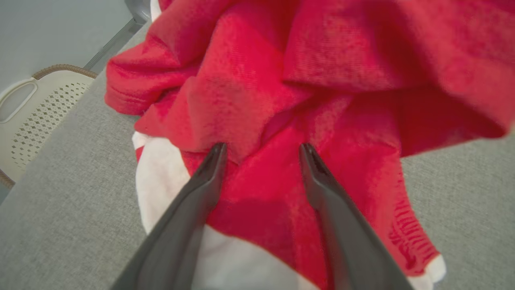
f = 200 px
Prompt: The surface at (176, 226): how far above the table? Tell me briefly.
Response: It's 6.5 cm up.

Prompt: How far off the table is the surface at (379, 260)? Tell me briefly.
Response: Its height is 7.1 cm.

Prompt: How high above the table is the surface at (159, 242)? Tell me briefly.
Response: It's 6.8 cm up.

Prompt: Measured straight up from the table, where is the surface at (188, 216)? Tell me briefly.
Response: It's 6.2 cm up.

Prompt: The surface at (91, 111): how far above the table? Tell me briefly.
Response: Its height is 0.0 cm.

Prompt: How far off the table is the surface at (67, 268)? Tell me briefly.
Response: Its height is 0.0 cm.

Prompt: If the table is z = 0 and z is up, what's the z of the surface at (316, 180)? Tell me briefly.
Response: It's 5.1 cm up.

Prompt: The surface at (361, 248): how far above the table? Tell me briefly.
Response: It's 6.8 cm up.

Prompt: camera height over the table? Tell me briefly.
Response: It's 13.3 cm up.

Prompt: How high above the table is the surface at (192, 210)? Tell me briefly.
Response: It's 6.0 cm up.

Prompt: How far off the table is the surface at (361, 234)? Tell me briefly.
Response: It's 6.7 cm up.

